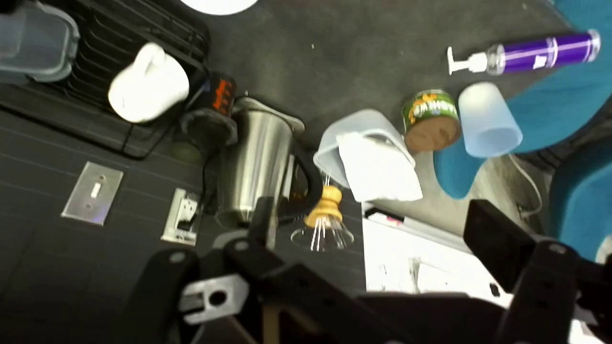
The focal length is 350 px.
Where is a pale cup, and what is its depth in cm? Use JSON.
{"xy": [487, 119], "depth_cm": 62.1}
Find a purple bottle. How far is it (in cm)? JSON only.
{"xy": [531, 55], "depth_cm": 56.7}
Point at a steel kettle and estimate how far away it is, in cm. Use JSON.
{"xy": [261, 153], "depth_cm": 71.3}
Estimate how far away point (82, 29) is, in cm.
55.0
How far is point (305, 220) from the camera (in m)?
0.874
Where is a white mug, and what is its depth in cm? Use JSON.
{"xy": [148, 91], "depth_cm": 58.1}
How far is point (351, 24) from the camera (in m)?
0.558
